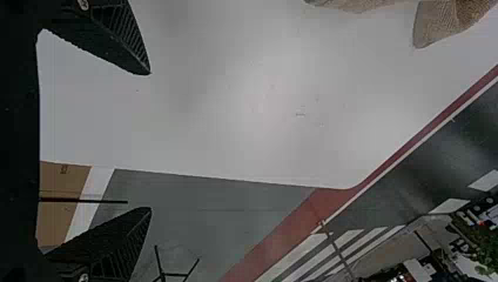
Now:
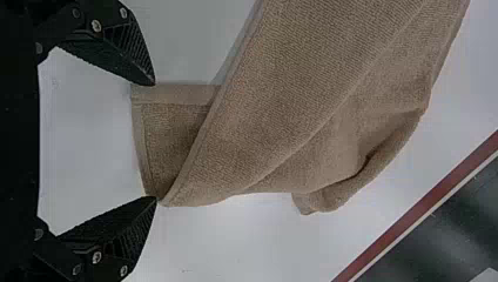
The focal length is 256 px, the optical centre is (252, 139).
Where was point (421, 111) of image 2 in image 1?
out of view
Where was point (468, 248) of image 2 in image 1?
[478, 152]
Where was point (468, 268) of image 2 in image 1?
[473, 171]
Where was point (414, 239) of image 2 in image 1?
[430, 145]
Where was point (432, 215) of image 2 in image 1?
[452, 121]
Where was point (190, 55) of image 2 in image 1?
out of view
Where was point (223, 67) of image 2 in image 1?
out of view
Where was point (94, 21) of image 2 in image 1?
out of view
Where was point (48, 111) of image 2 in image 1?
out of view
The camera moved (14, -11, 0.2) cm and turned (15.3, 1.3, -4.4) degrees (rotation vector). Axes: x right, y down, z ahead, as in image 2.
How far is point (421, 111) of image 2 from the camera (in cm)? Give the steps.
Same point in image 1: out of view, so can't triangulate
Depth by eye ≈ 29.0 cm
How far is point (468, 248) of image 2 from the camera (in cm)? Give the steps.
Same point in image 1: (478, 152)
Lens distortion: small
Corrected for the turn = (478, 152) rotated by (-15.3, -1.3, 4.4) degrees = (477, 240)
Parallax in x = 477 - 468 = 9 px, too small to triangulate
Depth by eye ≈ 354.6 cm
